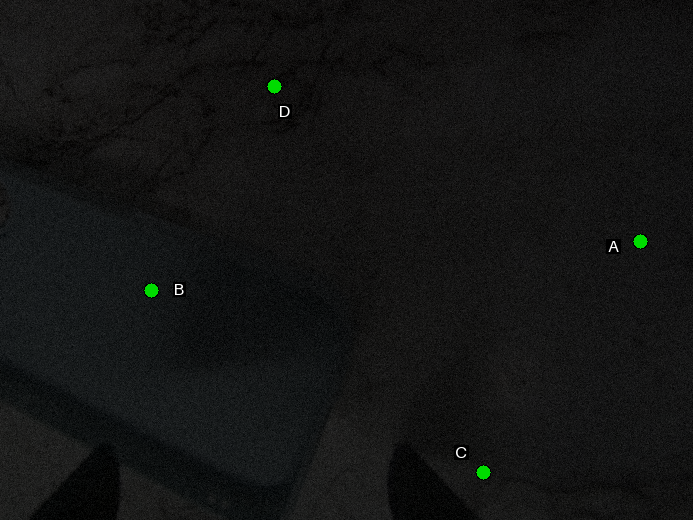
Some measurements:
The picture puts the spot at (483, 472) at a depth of 11 centimetres.
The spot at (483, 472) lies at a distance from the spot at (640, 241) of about 6 centimetres.
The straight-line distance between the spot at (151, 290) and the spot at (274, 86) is 6 centimetres.
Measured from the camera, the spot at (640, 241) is 9 centimetres away.
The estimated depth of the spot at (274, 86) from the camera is 9 centimetres.
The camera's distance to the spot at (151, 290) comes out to 10 centimetres.
